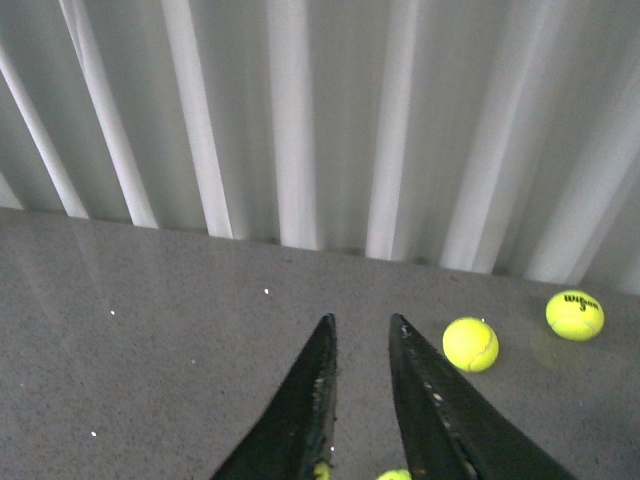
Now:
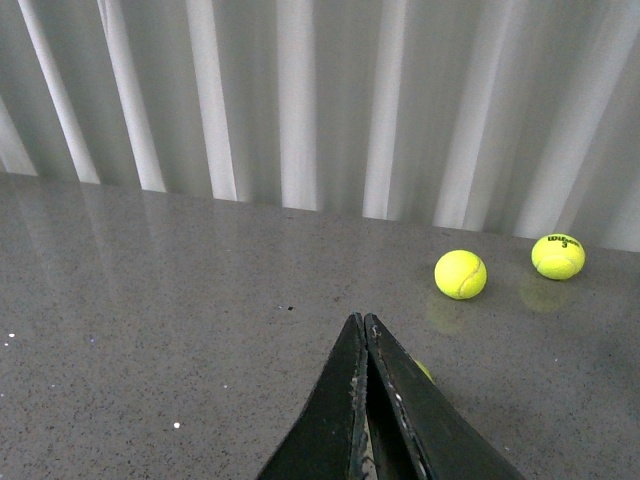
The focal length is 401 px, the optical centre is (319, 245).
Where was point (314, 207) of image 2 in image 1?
[314, 246]
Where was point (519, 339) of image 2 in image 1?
[533, 422]
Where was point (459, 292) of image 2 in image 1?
[469, 367]
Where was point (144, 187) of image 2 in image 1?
[135, 223]
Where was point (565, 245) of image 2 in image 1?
[583, 308]
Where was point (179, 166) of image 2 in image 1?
[171, 203]
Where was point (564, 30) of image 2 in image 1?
[590, 74]
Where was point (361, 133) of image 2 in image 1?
[364, 175]
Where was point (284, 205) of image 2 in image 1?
[283, 244]
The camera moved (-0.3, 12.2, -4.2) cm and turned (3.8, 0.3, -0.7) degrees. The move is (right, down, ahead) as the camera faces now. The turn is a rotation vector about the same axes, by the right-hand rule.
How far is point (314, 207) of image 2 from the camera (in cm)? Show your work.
In image 1: (314, 246)
Lens distortion: small
With the camera's turn undone = (314, 246) rotated by (-3.8, -0.3, 0.7) degrees = (312, 273)
Shift in y = 273 - 207 = 66 px
Pixels from centre = 273 - 245 = 28 px
Depth = (focal length * move down - pixels from centre * move ahead) / shift = (401 * 12.2 - 28 * (-4.2)) / 66 = (4892.2 - (-117.6)) / 66 = 5009.8 / 66 = 75.9 cm
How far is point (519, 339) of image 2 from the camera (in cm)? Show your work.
In image 1: (533, 422)
Lens distortion: small
With the camera's turn undone = (533, 422) rotated by (-3.8, -0.3, 0.7) degrees = (535, 457)
Shift in y = 457 - 339 = 118 px
Pixels from centre = 457 - 245 = 212 px
Depth = (focal length * move down - pixels from centre * move ahead) / shift = (401 * 12.2 - 212 * (-4.2)) / 118 = (4892.2 - (-890.4)) / 118 = 5782.6 / 118 = 49.0 cm
